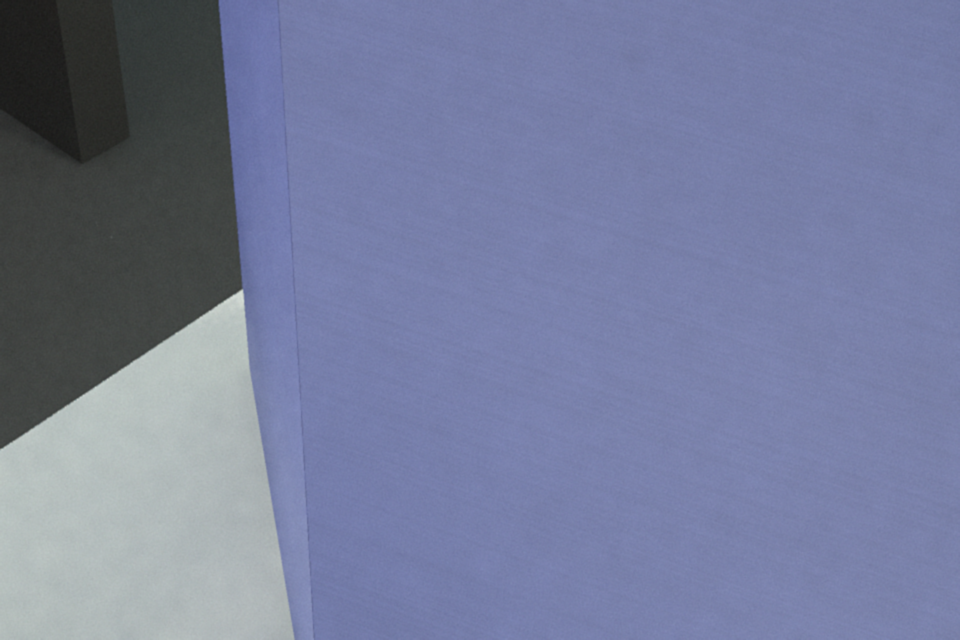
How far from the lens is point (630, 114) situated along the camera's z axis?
0.422 metres

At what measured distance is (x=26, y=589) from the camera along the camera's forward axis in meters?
0.807

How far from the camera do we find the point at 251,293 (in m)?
0.793

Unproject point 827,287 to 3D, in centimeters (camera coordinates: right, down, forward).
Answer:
(8.3, -0.8, 43.1)

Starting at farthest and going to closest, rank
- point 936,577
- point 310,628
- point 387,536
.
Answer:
point 310,628 > point 387,536 > point 936,577

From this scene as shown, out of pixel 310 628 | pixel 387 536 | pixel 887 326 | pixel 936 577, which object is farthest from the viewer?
pixel 310 628

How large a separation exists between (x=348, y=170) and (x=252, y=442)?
0.422 meters

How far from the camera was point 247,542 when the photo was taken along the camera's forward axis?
2.725ft

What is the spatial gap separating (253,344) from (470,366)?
1.143 feet

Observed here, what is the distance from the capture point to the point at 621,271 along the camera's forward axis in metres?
0.455

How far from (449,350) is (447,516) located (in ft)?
0.233

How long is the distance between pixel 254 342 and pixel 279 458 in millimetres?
106

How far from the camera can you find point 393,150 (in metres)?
0.461

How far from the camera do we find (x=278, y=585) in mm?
813

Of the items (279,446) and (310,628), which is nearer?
(310,628)

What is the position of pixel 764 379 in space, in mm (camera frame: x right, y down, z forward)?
(73, 15, 459)

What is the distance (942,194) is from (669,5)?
74mm

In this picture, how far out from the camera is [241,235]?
2.688ft

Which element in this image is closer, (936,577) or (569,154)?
(569,154)

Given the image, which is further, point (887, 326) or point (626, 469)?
point (626, 469)

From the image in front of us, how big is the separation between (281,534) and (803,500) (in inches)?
14.12

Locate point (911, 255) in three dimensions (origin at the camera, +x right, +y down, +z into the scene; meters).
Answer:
(0.099, -0.015, 0.415)

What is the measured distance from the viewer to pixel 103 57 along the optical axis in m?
2.046
